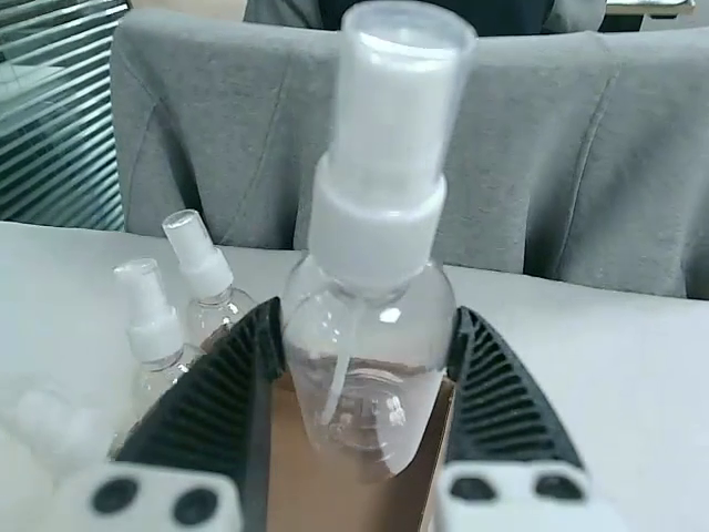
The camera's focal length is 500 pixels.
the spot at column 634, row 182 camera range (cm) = 37
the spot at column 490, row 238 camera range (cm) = 43
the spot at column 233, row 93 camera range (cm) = 42
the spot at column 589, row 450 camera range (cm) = 31
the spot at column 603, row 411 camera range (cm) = 34
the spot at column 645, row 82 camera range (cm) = 33
